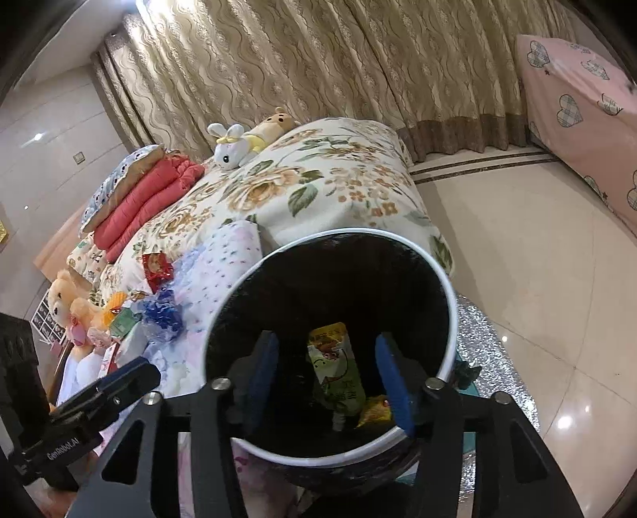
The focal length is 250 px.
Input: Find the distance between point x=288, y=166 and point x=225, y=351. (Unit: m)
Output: Roughly 0.430 meters.
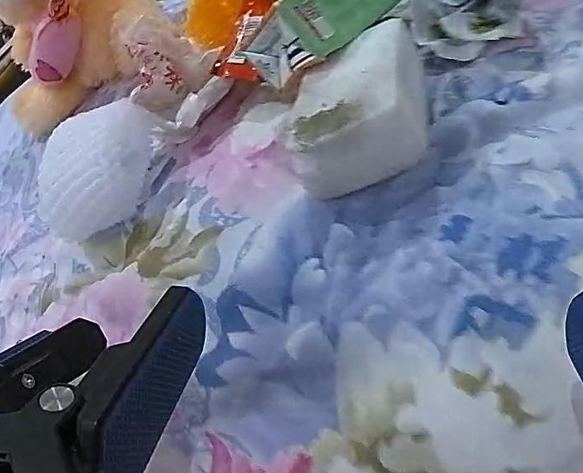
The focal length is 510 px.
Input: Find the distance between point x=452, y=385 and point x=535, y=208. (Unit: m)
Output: Roughly 0.065 meters.
